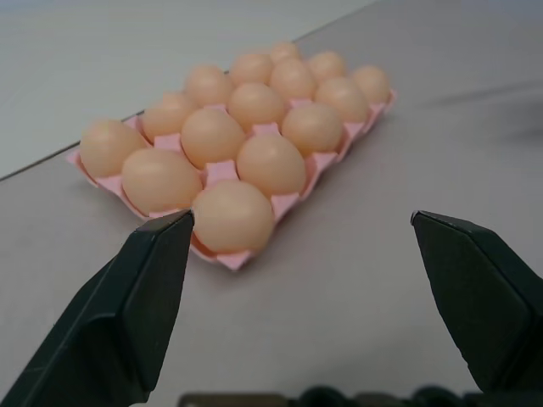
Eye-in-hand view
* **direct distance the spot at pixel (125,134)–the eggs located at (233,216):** 3.5 inches.
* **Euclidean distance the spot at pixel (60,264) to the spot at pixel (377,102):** 9.7 inches.
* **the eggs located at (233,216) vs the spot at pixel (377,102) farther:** The spot at pixel (377,102).
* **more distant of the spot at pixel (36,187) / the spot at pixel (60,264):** The spot at pixel (36,187).
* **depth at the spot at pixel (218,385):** 5.6 inches.
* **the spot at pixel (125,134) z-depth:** 7.8 inches.
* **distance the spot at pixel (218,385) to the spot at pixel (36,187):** 6.9 inches.
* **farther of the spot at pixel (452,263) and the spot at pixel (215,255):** The spot at pixel (215,255).
